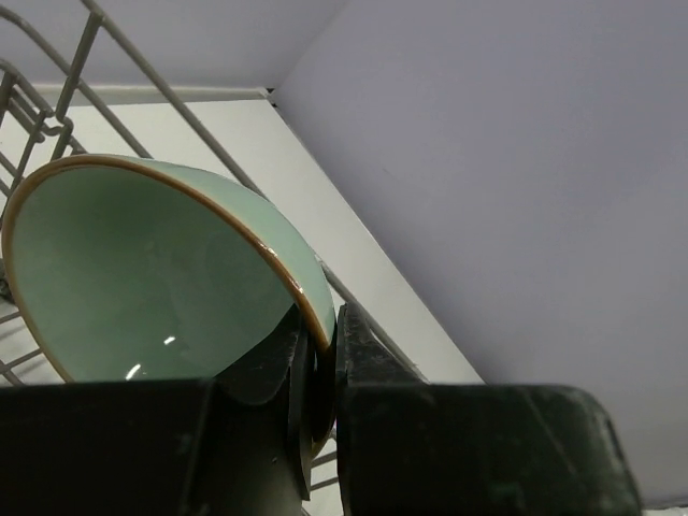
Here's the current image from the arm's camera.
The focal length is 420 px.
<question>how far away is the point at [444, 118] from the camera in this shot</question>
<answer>27.4 in</answer>
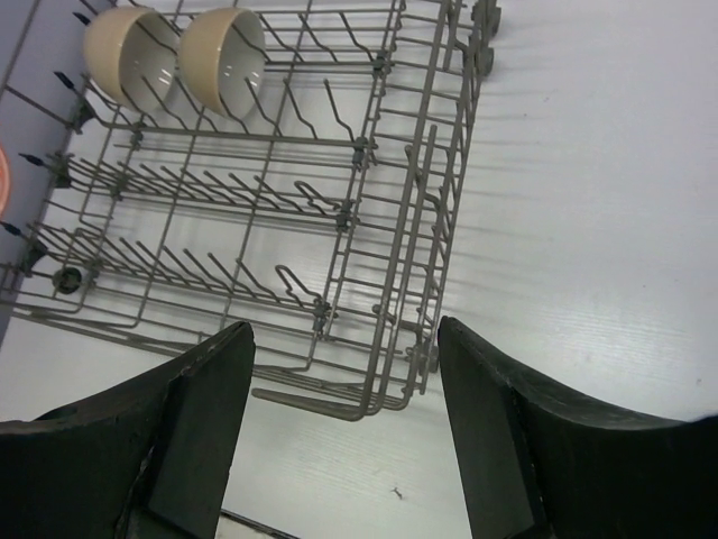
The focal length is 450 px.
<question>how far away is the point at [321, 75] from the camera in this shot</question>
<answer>20.9 in</answer>
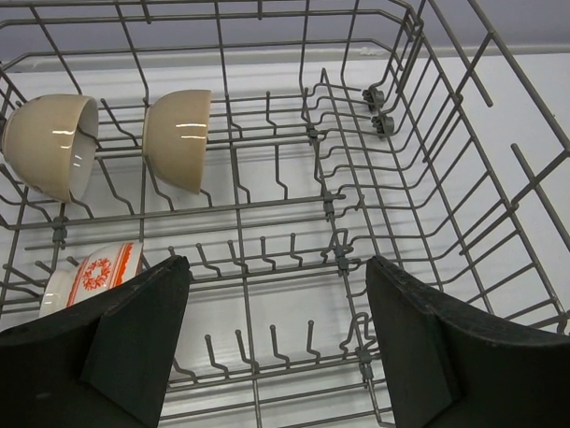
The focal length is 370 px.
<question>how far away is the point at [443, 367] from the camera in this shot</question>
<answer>2.9 in</answer>
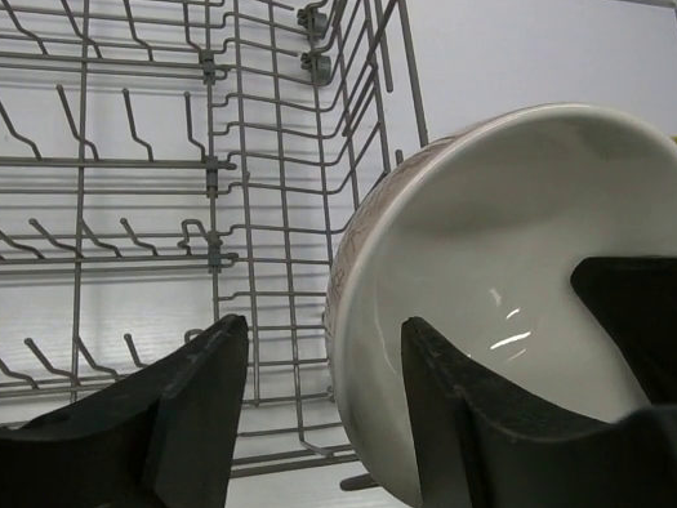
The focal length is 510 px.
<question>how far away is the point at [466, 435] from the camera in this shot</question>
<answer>3.1 in</answer>
